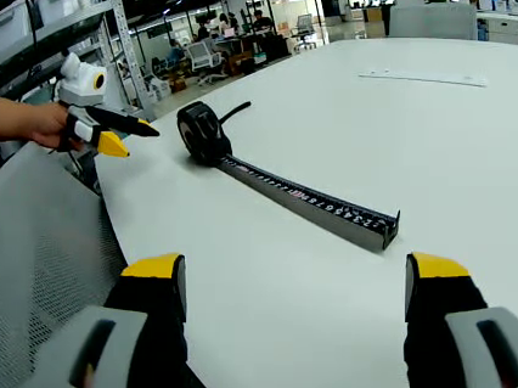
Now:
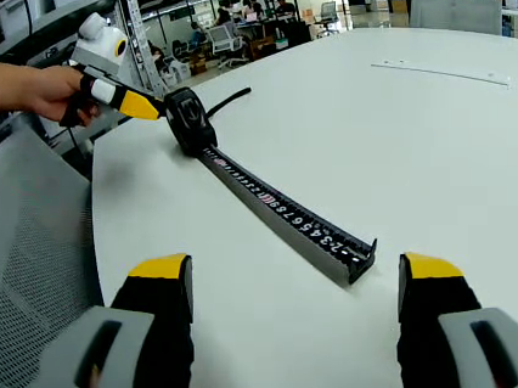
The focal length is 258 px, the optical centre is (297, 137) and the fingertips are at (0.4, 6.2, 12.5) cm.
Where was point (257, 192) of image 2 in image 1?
[286, 190]
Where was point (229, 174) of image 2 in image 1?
[253, 178]
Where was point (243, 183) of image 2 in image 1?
[271, 183]
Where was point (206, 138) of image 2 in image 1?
[222, 147]
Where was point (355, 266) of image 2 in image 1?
[387, 233]
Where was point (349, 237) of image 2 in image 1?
[376, 214]
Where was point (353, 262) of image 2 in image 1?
[385, 229]
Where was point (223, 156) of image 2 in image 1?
[242, 163]
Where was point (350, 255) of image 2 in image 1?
[381, 226]
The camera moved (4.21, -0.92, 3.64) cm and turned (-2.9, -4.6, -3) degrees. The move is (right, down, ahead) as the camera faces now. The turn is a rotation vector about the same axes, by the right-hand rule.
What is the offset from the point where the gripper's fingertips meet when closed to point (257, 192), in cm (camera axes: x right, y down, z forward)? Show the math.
In image 1: (286, 190)
Lens distortion: small
With the camera's turn undone = (286, 190) rotated by (2.9, 4.6, 3) degrees = (304, 176)
Disparity in x = 304 − 257 = 47 px
Pixels from centre = 304 − 297 = 7 px
Depth = (focal length × move right − pixels from centre × move ahead) ÷ disparity = (258 × 4.21 − 7 × 3.64) ÷ 47 = (1086.18 − 25.48) ÷ 47 = 1060.7 ÷ 47 = 22.6 cm
Right of the camera ≈ -3.6 cm
Down from the camera ≈ 5.0 cm
From the fingertips = (right, down, depth) − fingertips = (-3.6, 5.0, 22.6) − (0.4, 6.2, 12.5) = (-4.0, -1.2, 10.1) cm
Between the fingers? no
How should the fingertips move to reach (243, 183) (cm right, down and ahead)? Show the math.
In image 1: (271, 183)
Lens distortion: small
With the camera's turn undone = (271, 183) rotated by (2.9, 4.6, 3) degrees = (290, 169)
Disparity in x = 290 − 243 = 47 px
Pixels from centre = 290 − 297 = -7 px
Depth = (focal length × move right − pixels from centre × move ahead) ÷ disparity = (258 × 4.21 − (-7) × 3.64) ÷ 47 = (1086.18 − (-25.48)) ÷ 47 = 1111.66 ÷ 47 = 23.7 cm
Right of the camera ≈ -5.1 cm
Down from the camera ≈ 4.4 cm
From the fingertips = (right, down, depth) − fingertips = (-5.1, 4.4, 23.7) − (0.4, 6.2, 12.5) = (-5.5, -1.8, 11.2) cm
Between the fingers? no
